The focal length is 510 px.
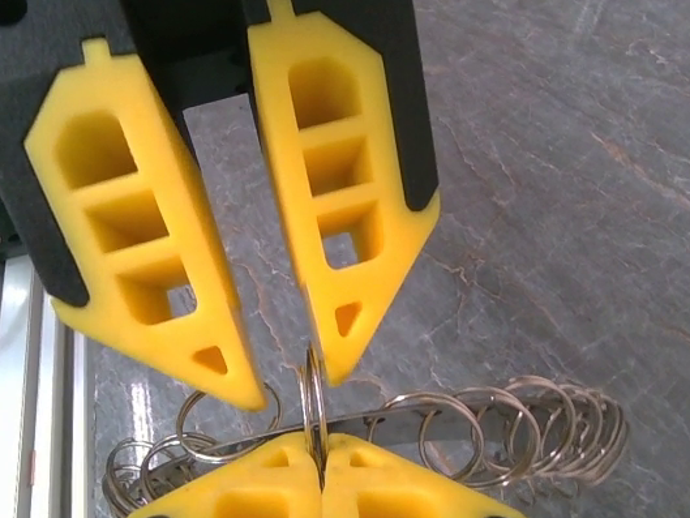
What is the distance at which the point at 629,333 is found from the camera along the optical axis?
1.006 ft

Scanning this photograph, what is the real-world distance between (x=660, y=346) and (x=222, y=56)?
29.8cm

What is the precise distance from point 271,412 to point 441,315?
0.390ft

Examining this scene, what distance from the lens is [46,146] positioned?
0.247ft

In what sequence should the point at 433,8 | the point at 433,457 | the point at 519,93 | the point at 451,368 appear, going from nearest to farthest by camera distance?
the point at 433,457
the point at 451,368
the point at 519,93
the point at 433,8

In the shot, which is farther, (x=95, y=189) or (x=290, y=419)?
(x=290, y=419)

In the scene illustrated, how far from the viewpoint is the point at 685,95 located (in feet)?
1.37

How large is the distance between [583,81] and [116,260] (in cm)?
45.0

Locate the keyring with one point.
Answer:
[311, 384]

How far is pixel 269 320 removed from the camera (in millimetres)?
322

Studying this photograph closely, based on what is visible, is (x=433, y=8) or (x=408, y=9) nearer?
(x=408, y=9)

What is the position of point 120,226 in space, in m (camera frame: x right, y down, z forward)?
(-0.039, -0.006, 0.087)

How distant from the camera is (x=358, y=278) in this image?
9.0 centimetres

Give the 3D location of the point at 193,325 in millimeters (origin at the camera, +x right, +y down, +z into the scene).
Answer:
(-26, 11, 85)

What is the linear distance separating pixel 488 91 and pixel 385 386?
0.27 meters

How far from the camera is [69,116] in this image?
75 mm

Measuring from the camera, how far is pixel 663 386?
0.945ft

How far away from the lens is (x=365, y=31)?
0.08 metres
